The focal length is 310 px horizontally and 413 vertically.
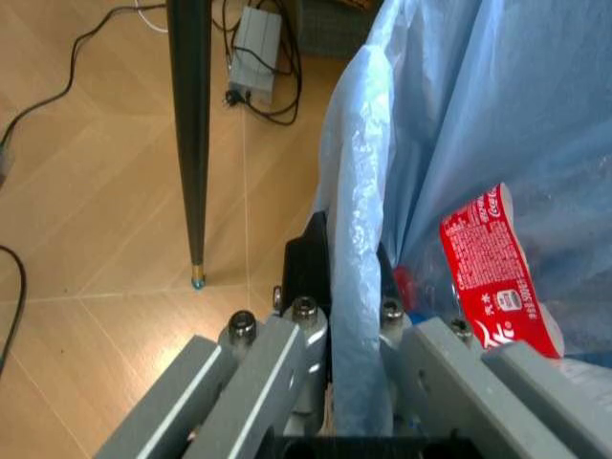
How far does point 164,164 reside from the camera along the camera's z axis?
859 millimetres

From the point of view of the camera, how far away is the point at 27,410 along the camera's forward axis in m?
0.635

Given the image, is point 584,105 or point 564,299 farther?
point 564,299

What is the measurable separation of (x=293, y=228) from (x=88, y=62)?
0.721 meters

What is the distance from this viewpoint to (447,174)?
0.591 feet

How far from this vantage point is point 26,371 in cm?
65.6

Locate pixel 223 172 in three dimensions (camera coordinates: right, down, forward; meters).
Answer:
(-0.235, -0.126, 0.882)

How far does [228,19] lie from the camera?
3.499 ft

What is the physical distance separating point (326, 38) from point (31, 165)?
35.28 inches

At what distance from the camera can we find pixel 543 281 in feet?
0.574

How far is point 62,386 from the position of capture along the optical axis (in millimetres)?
658

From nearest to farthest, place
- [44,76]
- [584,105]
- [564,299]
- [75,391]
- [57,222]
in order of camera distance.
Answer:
[584,105] < [564,299] < [75,391] < [57,222] < [44,76]

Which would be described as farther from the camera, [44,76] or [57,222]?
[44,76]

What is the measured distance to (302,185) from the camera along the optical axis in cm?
91.5

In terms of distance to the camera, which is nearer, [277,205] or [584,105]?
[584,105]

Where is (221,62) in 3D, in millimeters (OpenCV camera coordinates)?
(-274, -411, 1003)

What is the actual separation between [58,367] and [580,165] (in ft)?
2.896

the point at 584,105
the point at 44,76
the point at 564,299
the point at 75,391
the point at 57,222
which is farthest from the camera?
the point at 44,76

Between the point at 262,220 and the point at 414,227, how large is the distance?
26.83 inches

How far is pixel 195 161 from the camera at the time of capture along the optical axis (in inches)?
18.46

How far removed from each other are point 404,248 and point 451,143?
0.218 ft

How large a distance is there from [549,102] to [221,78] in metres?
0.971

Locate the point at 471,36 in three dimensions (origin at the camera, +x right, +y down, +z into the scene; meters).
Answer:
(0.078, -0.069, 0.146)
